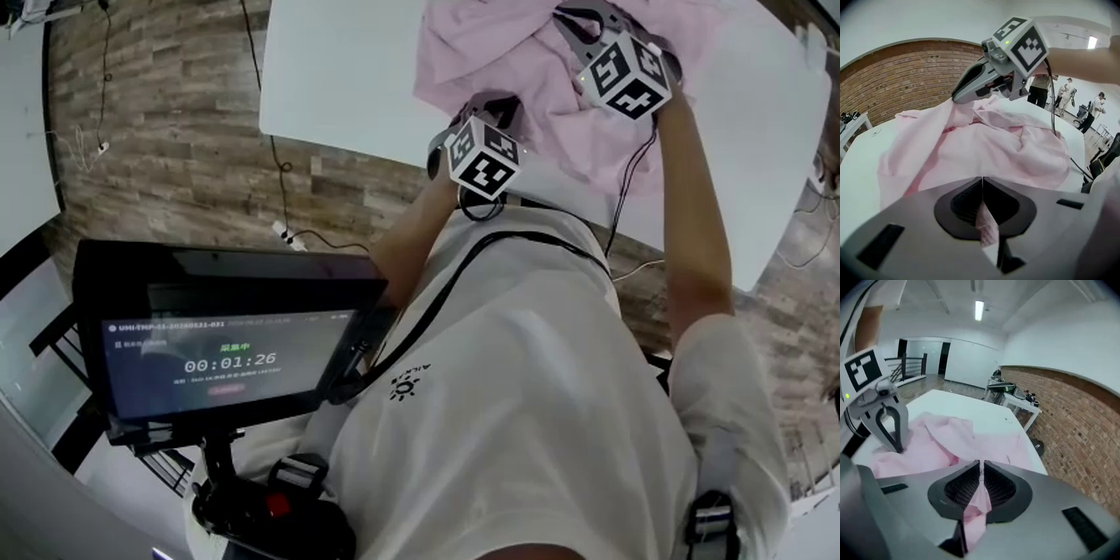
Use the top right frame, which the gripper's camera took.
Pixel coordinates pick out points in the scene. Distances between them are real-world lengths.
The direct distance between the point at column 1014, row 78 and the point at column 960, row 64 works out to 1.38 m.
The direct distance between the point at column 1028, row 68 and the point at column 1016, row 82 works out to 0.03 m.
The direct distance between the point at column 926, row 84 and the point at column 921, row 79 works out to 0.09 m.
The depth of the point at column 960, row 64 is 0.96 m.
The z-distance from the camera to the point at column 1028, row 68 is 0.09 m.
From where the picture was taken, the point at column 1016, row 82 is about 0.12 m away.
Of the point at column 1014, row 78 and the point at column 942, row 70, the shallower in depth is the point at column 1014, row 78.
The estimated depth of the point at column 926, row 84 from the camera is 0.88 m.
